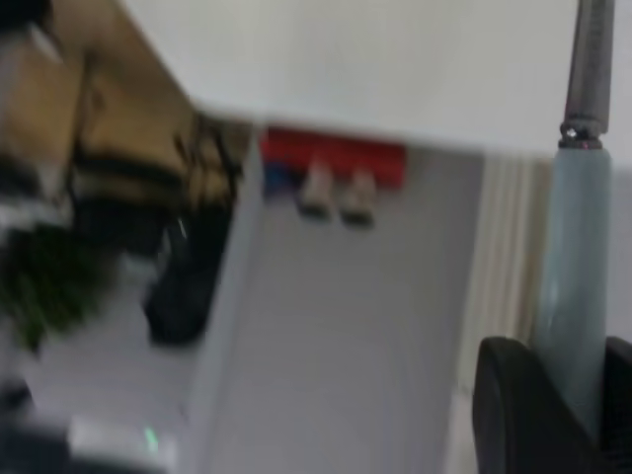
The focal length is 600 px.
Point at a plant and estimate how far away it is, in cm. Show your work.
Location: (51, 276)
Edges: (24, 233), (74, 327)
Span in pixels = √((74 - 24)² + (327 - 233)²) = 106 px
Physical span ≈ 88.3 cm
Depth = focal length × physical span / span in pixels = 600 × 88.3 / 106 = 499.8 cm
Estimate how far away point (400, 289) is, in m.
1.604
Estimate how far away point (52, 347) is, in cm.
460.6
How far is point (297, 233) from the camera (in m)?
1.672
